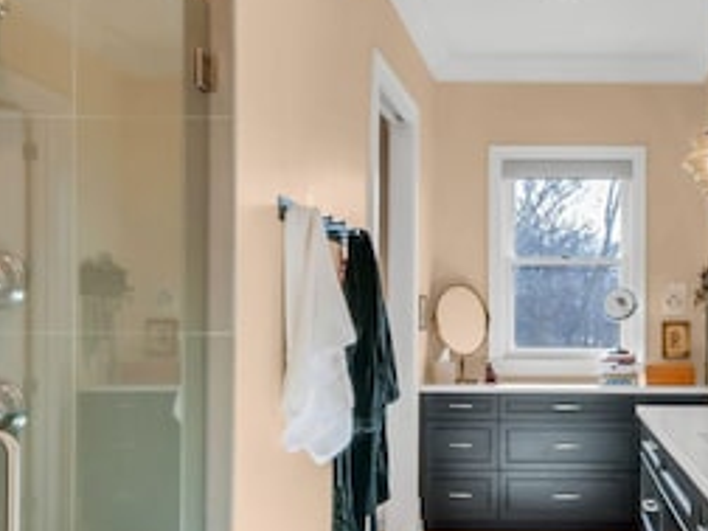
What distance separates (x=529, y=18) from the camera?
4.03 metres

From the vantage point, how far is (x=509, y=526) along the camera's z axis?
3966mm

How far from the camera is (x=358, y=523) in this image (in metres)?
2.56

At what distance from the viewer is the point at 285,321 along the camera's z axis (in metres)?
2.40

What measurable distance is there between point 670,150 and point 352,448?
9.87ft

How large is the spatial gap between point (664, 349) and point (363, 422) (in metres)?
2.49

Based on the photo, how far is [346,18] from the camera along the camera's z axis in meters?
3.11

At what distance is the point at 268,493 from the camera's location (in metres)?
2.27

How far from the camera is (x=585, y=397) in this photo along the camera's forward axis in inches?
153

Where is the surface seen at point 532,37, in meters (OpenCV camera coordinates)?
(1.10, -1.36, 4.29)

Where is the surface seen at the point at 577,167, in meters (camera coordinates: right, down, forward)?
(1.47, -0.65, 4.52)

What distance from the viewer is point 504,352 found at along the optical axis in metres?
4.51

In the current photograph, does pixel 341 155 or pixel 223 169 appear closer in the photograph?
pixel 223 169

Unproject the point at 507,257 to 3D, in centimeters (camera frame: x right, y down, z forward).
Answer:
(102, -5, 457)

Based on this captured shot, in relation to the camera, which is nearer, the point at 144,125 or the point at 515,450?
the point at 144,125

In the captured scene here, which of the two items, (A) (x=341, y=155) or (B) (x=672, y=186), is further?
(B) (x=672, y=186)

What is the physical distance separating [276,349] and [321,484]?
25.4 inches

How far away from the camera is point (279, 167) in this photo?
7.96 ft

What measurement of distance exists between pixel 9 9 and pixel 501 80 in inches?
133

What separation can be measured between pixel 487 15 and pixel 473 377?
2.17 metres

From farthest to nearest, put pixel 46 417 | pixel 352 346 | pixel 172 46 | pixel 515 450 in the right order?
1. pixel 515 450
2. pixel 352 346
3. pixel 172 46
4. pixel 46 417

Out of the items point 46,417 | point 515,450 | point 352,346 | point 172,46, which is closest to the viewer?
point 46,417

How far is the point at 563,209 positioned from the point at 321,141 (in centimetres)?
231
